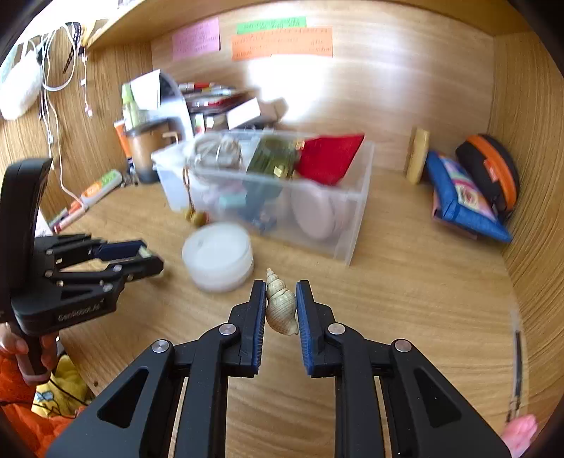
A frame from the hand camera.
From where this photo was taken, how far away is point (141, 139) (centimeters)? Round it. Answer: 31 cm
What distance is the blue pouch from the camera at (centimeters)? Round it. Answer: 19 cm
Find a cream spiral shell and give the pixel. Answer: (280, 304)
